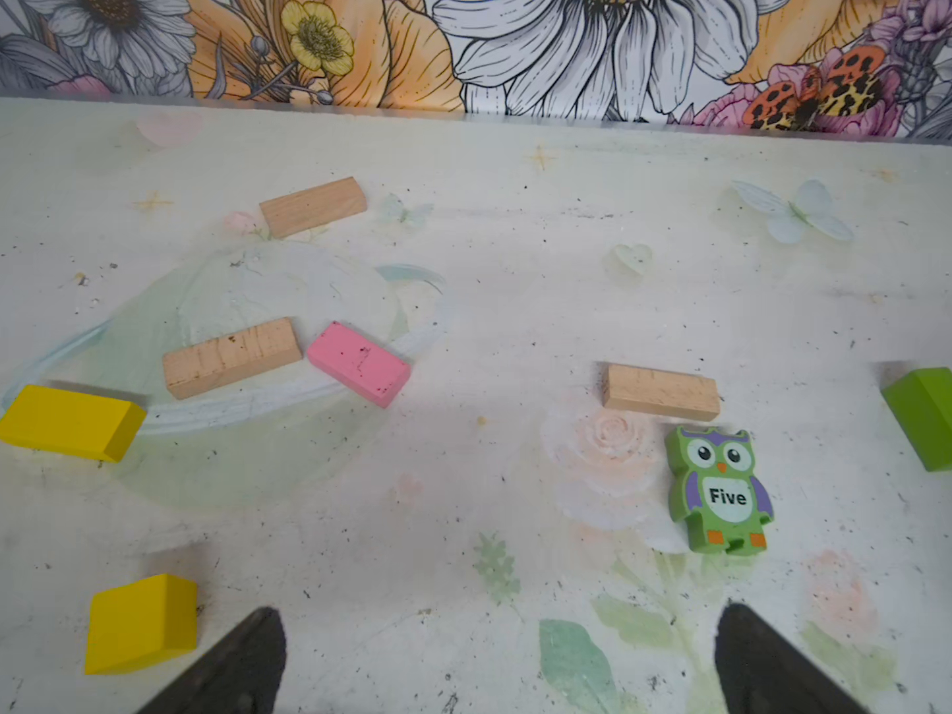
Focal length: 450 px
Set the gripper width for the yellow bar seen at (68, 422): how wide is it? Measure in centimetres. I'd say 3.3 centimetres.
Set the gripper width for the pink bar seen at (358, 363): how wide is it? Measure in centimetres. I'd say 3.1 centimetres.
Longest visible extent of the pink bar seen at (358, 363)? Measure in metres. Best guess, 0.064 metres.
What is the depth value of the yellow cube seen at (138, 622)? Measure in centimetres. Roughly 19.2 centimetres from the viewpoint.
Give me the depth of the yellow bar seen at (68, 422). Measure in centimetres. I'd say 24.4 centimetres.
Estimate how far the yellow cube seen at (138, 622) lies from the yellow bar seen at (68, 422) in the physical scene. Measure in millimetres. Straight line: 123 millimetres.
